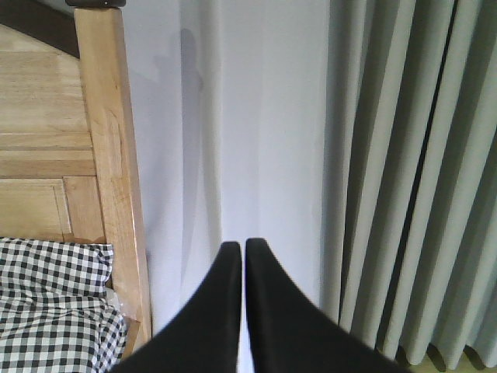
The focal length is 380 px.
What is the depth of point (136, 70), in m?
0.787
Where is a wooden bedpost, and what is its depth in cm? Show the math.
Pixel: (116, 171)
Edges: (97, 182), (137, 177)
Apparent size = sqrt((137 - 97)**2 + (182 - 177)**2) = 40 px
Real size ~ 7.3 cm
Distance = focal length * real size / apparent size = 380 * 7.3 / 40 = 69.3 cm
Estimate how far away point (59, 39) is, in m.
0.638
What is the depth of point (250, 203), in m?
0.847
